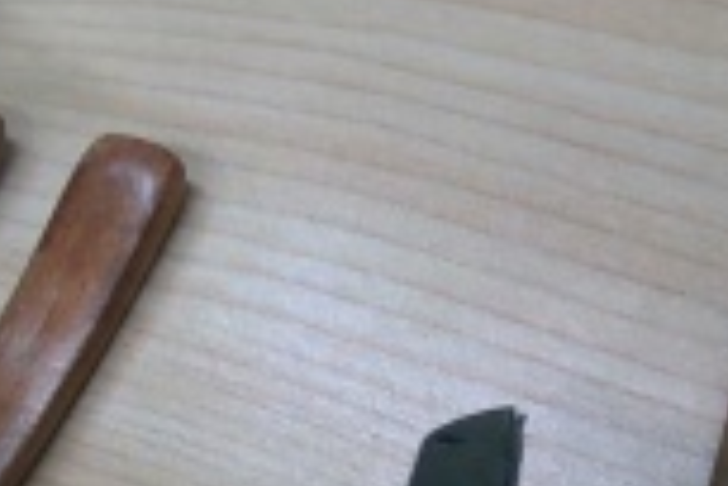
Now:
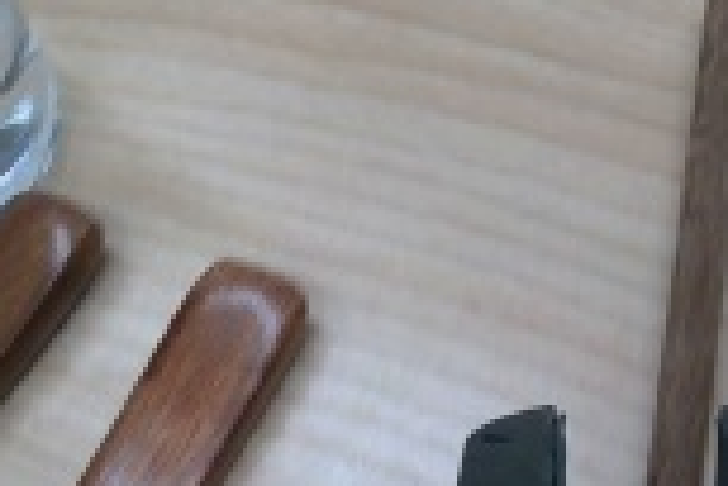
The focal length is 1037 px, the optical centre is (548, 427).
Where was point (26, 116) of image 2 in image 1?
out of view
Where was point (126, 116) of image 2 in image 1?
[29, 22]
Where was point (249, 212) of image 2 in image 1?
[139, 94]
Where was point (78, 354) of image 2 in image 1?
out of view
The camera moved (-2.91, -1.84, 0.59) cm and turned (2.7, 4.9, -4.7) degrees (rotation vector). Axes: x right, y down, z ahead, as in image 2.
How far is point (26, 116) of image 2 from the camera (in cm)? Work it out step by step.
Same point in image 1: out of view, so can't triangulate
Depth by eye ~ 14.9 cm
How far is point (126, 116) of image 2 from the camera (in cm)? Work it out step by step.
Same point in image 1: (29, 22)
Lens distortion: small
Without the rotation = (29, 22) rotated by (-2.7, -4.9, 4.7) degrees = (-41, 14)
Shift in x = -41 - 126 = -167 px
Pixels from centre = -41 - 548 = -589 px
Depth = (focal length * move right - pixels from centre * move ahead) / shift = (1037 * (-2.91) - (-589) * 0.59) / (-167) = (-3017.67 - (-347.51)) / (-167) = -2670.16 / (-167) = 16.0 cm
